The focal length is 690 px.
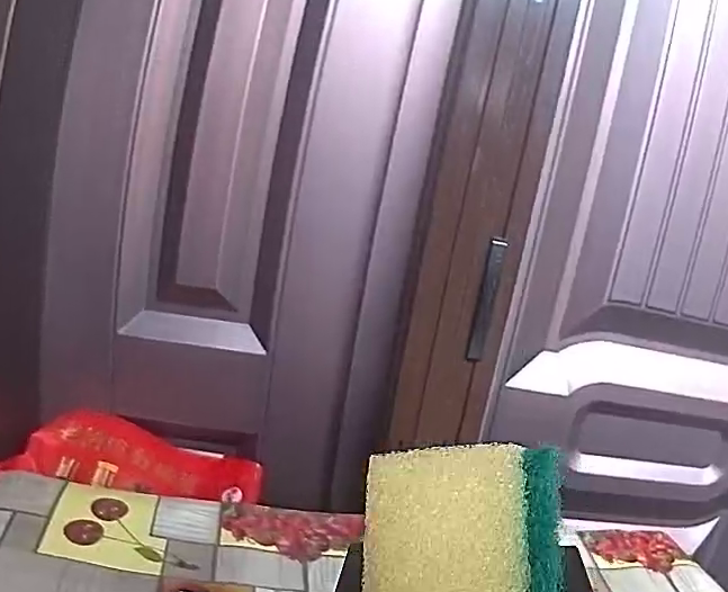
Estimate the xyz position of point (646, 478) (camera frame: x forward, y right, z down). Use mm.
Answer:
(998, 443, 282)

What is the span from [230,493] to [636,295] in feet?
2.070

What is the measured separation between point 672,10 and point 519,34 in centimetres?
30.0

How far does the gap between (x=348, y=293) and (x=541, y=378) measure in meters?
0.304

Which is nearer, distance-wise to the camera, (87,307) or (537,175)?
(537,175)

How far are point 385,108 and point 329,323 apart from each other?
28.8 centimetres

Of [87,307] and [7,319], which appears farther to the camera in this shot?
[87,307]

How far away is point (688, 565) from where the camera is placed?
0.716 m

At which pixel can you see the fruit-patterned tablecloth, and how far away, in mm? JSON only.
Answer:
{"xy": [64, 567], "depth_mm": 547}

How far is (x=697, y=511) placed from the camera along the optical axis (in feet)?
3.332

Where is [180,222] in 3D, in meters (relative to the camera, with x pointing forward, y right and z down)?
(0.892, -0.242, -0.101)

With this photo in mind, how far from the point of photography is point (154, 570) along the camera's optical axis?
57.6 centimetres

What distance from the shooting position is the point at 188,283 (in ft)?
2.995

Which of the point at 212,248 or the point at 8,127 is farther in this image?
the point at 212,248

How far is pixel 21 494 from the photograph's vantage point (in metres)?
0.628

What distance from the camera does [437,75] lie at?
816 mm

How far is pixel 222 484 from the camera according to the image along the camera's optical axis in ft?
2.981

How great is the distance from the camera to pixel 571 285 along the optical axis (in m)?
0.933
